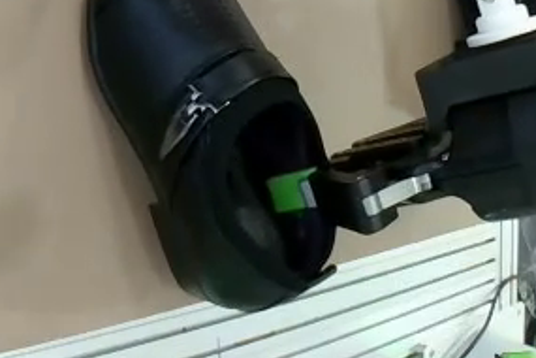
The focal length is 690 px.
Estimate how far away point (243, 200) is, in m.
0.385
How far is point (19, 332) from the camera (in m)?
0.383
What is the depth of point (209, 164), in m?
0.361
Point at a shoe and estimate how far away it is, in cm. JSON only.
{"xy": [211, 112], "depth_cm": 35.7}
